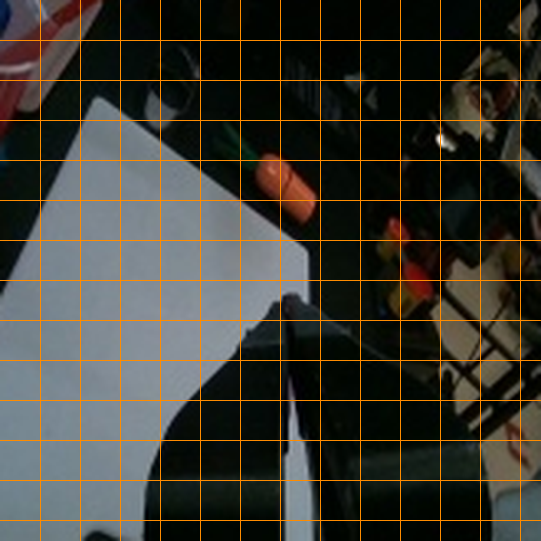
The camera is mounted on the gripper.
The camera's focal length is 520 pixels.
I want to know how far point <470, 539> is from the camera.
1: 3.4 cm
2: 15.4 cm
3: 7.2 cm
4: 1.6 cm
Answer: 3
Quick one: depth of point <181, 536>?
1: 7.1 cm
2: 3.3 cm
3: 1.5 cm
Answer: 1
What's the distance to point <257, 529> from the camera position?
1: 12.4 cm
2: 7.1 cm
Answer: 2
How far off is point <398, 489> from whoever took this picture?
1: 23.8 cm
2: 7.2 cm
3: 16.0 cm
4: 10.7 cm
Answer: 2
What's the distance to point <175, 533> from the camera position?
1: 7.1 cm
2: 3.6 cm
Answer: 1
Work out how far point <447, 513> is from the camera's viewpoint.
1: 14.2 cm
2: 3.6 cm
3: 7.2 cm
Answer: 3
